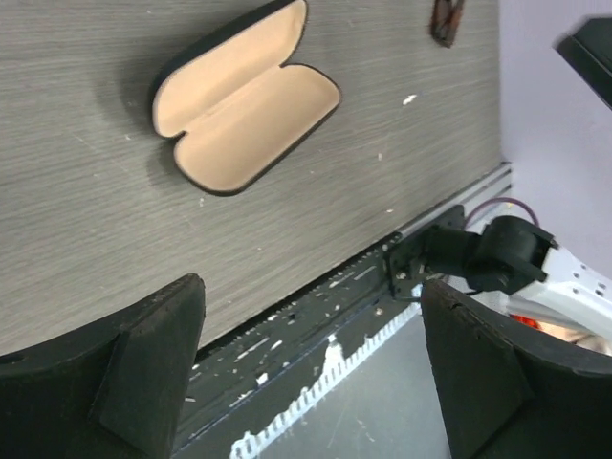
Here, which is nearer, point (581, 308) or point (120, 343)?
point (120, 343)

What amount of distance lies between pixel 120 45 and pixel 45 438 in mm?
268

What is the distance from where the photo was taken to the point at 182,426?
1.106ft

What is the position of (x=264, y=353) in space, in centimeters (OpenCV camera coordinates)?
(-3.9, 11.7, 39.0)

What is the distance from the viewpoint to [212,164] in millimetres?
298

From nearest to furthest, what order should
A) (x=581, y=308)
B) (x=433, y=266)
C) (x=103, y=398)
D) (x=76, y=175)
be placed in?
1. (x=103, y=398)
2. (x=76, y=175)
3. (x=581, y=308)
4. (x=433, y=266)

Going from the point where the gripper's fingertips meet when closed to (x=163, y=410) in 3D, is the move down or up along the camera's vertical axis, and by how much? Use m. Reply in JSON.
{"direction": "down", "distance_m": 0.029}

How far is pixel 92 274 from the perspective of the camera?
27.6 centimetres

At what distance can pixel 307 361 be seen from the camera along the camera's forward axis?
16.91 inches

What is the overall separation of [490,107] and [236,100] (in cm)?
50.3

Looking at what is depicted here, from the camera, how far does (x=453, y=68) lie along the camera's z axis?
56.9 cm

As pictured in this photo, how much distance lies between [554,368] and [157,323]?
0.289 ft

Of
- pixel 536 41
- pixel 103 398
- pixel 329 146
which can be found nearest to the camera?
pixel 103 398

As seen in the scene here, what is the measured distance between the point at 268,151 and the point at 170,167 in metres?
0.073

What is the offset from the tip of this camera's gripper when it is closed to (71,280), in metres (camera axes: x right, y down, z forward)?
(-0.152, 0.014, 0.118)

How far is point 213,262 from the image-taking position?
34.0 cm

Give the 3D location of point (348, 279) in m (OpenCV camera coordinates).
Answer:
(0.048, 0.056, 0.464)

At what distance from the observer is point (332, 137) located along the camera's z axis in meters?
0.417

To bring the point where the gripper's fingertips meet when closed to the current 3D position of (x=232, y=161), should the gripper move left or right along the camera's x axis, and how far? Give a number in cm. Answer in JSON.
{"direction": "left", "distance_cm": 5.6}

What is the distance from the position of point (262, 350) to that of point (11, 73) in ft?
0.922

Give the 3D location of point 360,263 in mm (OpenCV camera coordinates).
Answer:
(62, 39, 475)

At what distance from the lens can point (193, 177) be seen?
0.937ft

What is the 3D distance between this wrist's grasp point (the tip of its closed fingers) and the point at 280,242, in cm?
24.0

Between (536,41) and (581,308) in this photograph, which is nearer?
(581,308)

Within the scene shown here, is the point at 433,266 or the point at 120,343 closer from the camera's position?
the point at 120,343

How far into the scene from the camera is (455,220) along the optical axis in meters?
0.608

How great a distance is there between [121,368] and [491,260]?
45.9 centimetres
